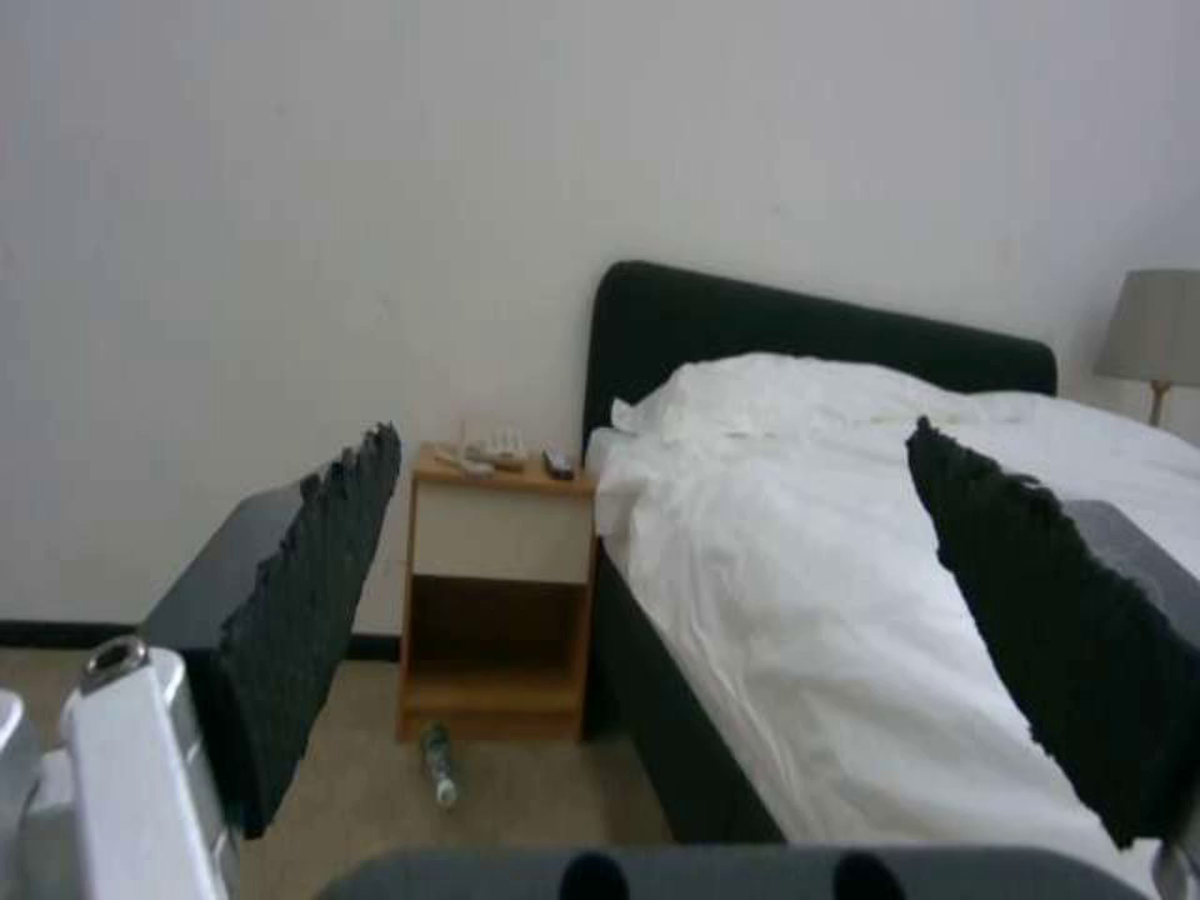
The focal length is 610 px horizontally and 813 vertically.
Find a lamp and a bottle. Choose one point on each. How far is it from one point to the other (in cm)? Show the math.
Lamp: pixel (1151, 345), depth ≈ 175.7 cm
Bottle: pixel (435, 739), depth ≈ 122.3 cm
Gap across the image ≈ 203.3 cm
Depth gap = 175.7 - 122.3 = 53.4 cm
Total distance = √(gap across the image² + depth gap²) = √(203.3² + 53.4²) = 210.2 cm
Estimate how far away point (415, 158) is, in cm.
144.1
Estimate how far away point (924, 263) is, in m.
1.778
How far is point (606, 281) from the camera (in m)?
1.559
